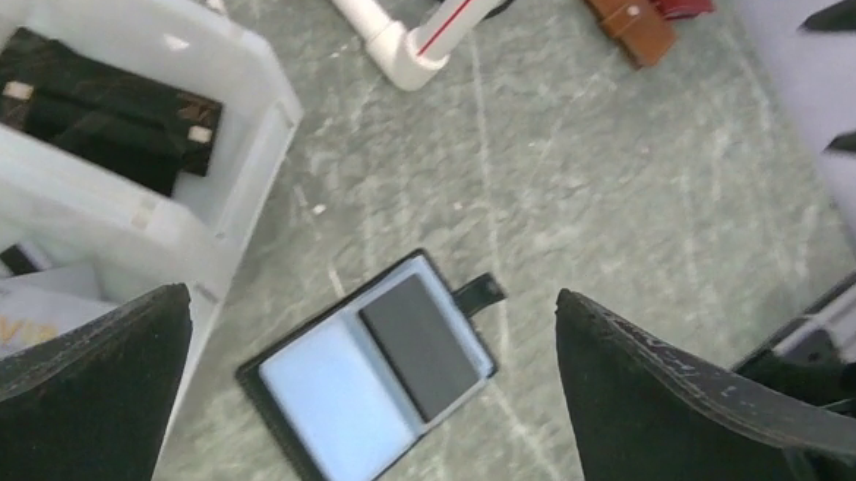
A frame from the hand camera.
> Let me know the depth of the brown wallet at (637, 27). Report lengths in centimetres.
60.1 cm
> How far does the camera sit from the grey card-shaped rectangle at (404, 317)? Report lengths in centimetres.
41.7 cm
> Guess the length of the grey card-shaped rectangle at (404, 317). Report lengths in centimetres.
8.4 cm
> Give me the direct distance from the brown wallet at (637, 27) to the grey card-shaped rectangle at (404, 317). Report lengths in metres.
0.384 m
